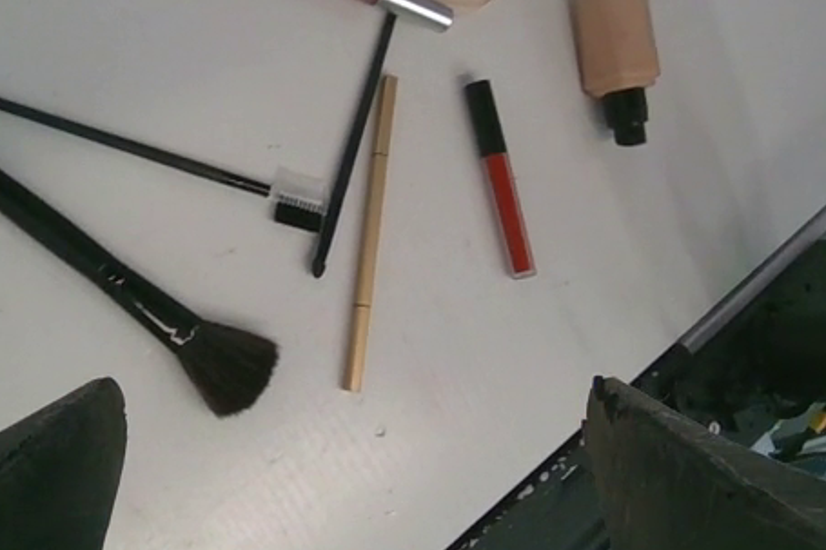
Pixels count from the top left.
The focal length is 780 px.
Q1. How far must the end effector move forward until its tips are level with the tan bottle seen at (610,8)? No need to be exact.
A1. 0.31 metres.

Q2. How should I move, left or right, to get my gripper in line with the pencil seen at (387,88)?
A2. Right.

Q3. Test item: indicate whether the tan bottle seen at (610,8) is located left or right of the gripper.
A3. Right.

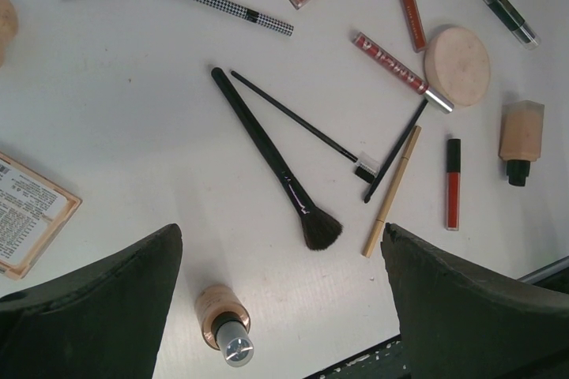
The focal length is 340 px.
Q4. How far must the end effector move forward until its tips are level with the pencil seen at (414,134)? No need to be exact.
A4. 0.20 metres.

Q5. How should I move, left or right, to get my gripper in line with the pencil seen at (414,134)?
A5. Right.

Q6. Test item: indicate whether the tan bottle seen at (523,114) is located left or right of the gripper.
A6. Right.

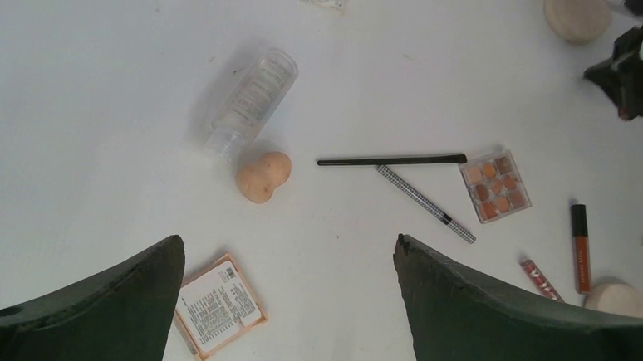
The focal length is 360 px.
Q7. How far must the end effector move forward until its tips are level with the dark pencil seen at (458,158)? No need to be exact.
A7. 0.21 metres.

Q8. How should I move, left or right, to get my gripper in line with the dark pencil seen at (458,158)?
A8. Right.

